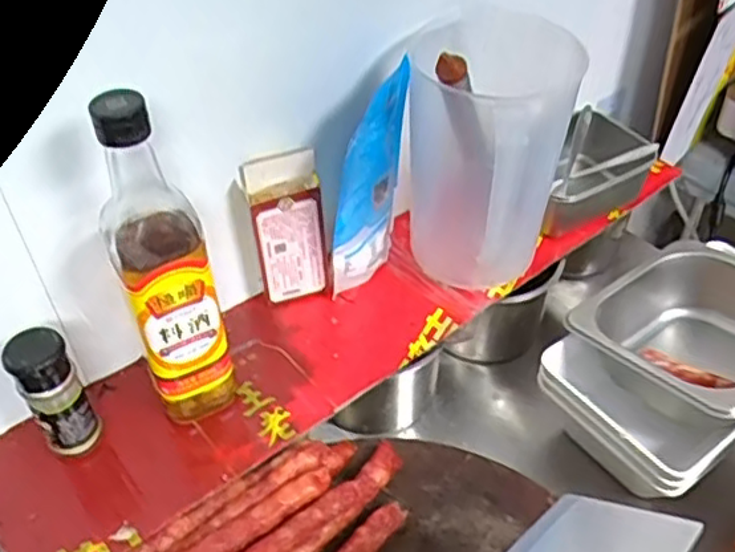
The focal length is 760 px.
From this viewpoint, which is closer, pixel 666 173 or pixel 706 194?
pixel 666 173

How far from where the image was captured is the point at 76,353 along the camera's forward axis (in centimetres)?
59.7

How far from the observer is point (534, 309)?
0.726 m

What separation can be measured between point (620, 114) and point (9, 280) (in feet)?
2.506

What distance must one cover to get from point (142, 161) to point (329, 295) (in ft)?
0.824

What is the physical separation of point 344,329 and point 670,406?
0.276 m

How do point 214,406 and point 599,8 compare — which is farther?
point 599,8

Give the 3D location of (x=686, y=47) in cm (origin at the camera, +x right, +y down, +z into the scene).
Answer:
(35.0, -25.1, 83.6)

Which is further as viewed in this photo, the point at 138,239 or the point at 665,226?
the point at 665,226

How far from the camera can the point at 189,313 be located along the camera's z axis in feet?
1.688

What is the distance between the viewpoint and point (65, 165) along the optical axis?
516mm

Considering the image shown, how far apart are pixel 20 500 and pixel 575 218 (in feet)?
1.738

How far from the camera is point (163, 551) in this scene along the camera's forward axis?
528mm

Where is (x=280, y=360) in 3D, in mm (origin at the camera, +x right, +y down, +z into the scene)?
(-72, 70, 634)

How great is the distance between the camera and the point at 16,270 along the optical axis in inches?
20.88

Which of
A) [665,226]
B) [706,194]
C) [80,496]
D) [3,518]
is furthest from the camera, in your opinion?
[665,226]

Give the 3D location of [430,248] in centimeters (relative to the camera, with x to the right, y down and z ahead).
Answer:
(5.7, -2.4, 68.3)

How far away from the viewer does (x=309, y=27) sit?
2.719 feet

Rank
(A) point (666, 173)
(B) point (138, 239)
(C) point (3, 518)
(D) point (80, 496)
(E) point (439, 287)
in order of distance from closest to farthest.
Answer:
(B) point (138, 239) < (C) point (3, 518) < (D) point (80, 496) < (E) point (439, 287) < (A) point (666, 173)

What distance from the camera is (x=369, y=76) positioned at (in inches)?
25.31

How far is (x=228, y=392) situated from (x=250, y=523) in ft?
0.393

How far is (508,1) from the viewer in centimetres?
100.5

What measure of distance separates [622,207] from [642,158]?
2.03 inches
